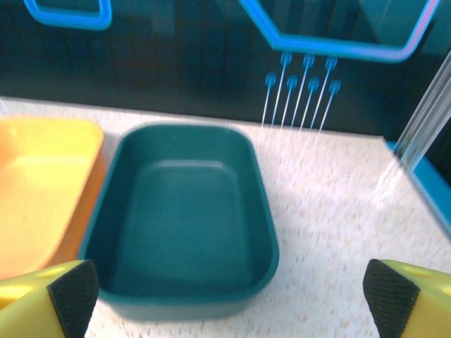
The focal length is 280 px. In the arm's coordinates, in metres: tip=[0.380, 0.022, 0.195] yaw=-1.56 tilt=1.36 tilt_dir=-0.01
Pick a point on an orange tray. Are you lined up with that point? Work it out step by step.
Orange tray: pixel (52, 162)
Going straight down, the gripper lands: below the picture
Offset right in the picture ≈ -0.233 m
Offset up in the picture ≈ 0.256 m
Picture right, in the arm's axes = (cos(yaw), sin(yaw)) = (cos(-1.56), sin(-1.56)) = (0.011, -1.000)
Picture up, in the arm's axes = (-sin(yaw), cos(yaw)) = (1.000, 0.011)
Move = offset right × picture right + offset up × picture up = -0.233 × (0.011, -1.000) + 0.256 × (1.000, 0.011) = (0.253, 0.236) m
Goal = tip + move = (0.380, 0.022) + (0.253, 0.236) = (0.633, 0.258) m
Distance to move = √(0.253² + 0.236²) = 0.346 m
Lined up (within 0.02 m)? 0.346 ≥ 0.02, so no
